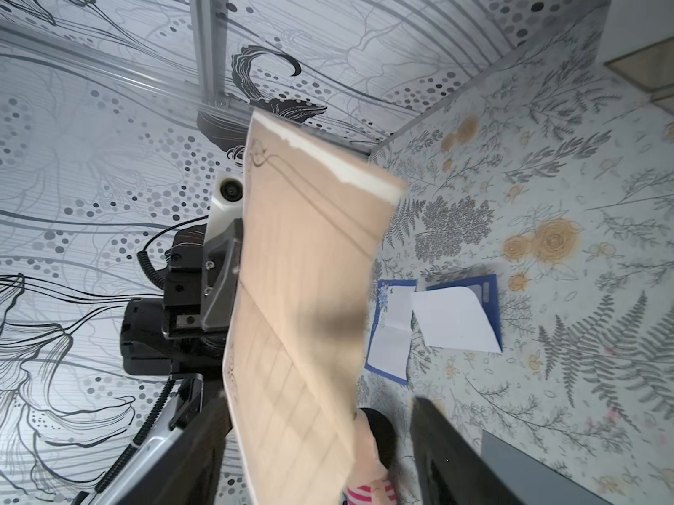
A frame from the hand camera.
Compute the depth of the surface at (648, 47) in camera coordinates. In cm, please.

Depth: 15.3 cm.

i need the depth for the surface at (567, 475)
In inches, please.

Looks like 10.7 in.

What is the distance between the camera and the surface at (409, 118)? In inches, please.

Maybe 24.9 in.

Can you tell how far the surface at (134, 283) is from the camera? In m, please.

The surface at (134, 283) sits about 0.610 m away.

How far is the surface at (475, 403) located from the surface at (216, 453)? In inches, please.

My estimate is 14.6 in.

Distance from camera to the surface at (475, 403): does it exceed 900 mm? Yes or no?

No

